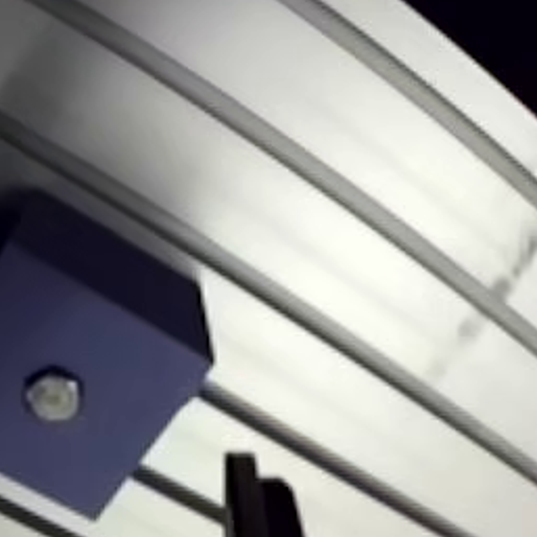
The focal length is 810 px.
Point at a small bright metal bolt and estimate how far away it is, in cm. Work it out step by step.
Pixel: (53, 387)
Opposite edges: (24, 394), (80, 394)
Size in pixels = 80 - 24 = 56 px
Physical size ≈ 1.8 cm
Depth = focal length * physical size / size in pixels = 810 * 1.8 / 56 = 26.0 cm
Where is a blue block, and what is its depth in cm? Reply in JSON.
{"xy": [78, 308], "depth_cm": 24.2}
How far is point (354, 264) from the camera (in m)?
0.31
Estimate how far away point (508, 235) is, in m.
0.31
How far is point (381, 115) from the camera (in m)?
0.28
